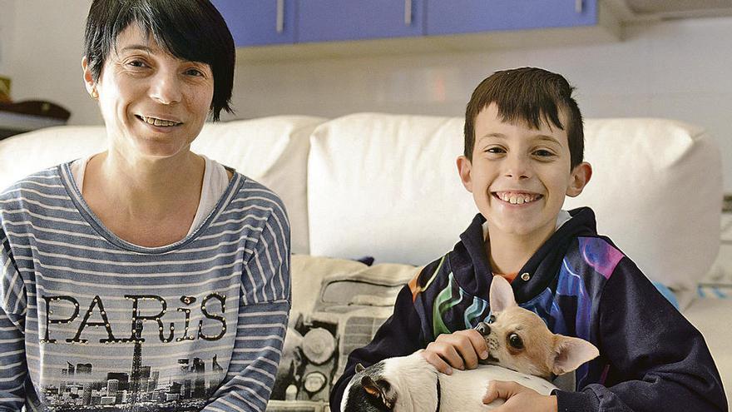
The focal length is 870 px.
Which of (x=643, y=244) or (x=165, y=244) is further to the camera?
(x=643, y=244)

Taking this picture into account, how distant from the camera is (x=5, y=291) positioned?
1.15 m

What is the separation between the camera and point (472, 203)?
5.63 feet

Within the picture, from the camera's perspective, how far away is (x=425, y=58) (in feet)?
10.4

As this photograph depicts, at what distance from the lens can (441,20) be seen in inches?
112

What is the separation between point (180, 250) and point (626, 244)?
2.73ft

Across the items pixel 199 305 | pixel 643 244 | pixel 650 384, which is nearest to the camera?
pixel 650 384

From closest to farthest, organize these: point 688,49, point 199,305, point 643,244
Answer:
point 199,305
point 643,244
point 688,49

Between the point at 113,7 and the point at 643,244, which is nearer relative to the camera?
the point at 113,7

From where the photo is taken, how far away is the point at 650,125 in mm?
1684

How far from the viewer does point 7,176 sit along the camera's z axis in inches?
89.2

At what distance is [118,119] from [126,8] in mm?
149

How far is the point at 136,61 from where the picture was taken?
46.3 inches

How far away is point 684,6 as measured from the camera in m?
2.65

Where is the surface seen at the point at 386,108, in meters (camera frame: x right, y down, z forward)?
(0.08, -0.36, 3.24)

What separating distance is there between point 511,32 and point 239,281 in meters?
1.79

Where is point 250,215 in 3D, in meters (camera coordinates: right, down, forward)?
(-0.17, 0.01, 1.28)

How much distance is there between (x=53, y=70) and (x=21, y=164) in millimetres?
1560

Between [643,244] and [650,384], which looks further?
[643,244]

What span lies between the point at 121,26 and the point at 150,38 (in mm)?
47

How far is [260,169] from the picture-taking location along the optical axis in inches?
77.5

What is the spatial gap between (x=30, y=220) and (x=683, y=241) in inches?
44.8

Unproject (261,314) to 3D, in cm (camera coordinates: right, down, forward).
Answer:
(-15, 16, 126)
